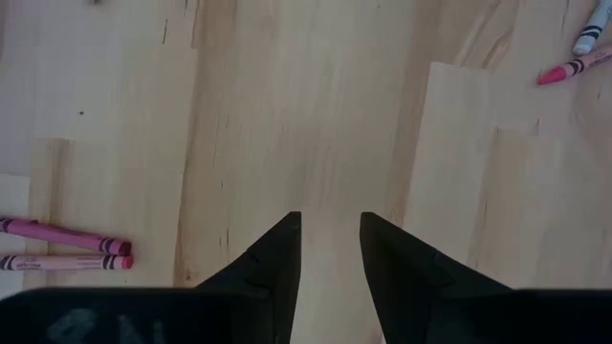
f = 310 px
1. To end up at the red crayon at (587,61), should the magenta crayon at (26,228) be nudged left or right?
Right.
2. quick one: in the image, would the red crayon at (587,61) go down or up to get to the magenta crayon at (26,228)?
Down.
